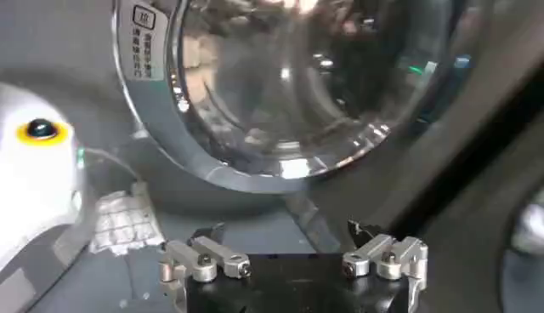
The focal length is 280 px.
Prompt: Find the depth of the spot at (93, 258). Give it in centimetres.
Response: 47.0 cm.

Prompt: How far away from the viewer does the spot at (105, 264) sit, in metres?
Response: 0.471 m.

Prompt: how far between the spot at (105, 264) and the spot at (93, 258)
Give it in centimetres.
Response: 2.3 cm.

